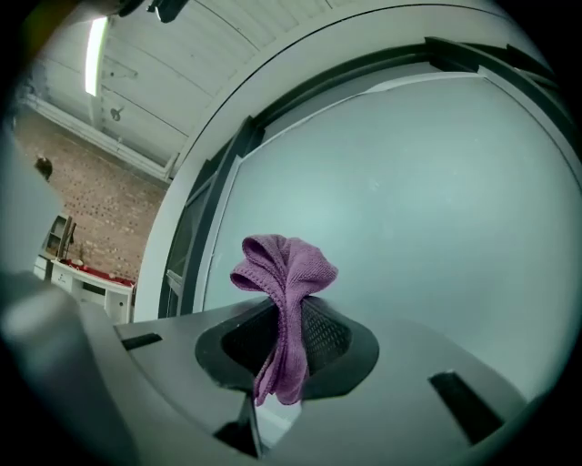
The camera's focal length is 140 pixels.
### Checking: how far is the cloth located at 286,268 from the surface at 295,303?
~2.7 centimetres

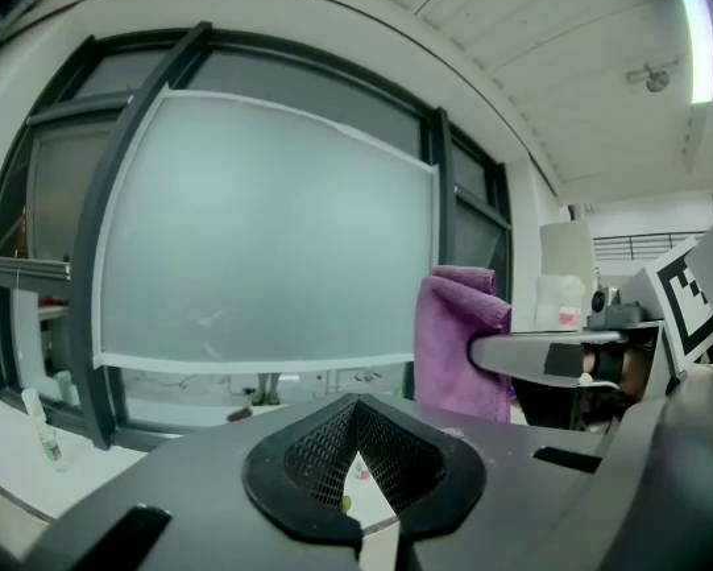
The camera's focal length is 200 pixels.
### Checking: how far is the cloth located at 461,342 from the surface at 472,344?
~0.8 centimetres

